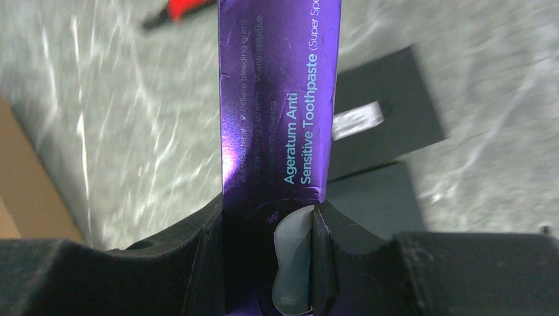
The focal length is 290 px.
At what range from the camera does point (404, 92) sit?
0.28m

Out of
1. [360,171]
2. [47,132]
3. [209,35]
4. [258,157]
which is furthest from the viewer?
[47,132]

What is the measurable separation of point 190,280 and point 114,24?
36.6 cm

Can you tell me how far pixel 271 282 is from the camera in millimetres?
116

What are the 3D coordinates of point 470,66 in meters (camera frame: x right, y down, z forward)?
(0.196, -0.096, 0.299)

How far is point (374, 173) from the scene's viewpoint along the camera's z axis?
0.29 metres

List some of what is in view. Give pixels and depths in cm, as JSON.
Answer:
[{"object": "purple toothpaste box", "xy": [277, 99], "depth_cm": 10.2}]

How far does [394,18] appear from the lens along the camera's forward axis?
0.30 m

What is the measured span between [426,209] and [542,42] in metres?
0.21

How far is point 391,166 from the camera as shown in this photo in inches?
11.22

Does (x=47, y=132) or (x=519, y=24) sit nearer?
(x=519, y=24)

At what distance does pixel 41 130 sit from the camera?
0.34m

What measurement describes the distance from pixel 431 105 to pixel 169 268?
0.944 feet

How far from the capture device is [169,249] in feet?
0.22

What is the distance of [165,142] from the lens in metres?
0.33

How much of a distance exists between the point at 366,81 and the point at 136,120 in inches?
10.31

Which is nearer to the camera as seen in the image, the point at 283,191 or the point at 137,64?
the point at 283,191

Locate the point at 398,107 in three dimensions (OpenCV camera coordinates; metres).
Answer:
(0.113, -0.049, 0.282)
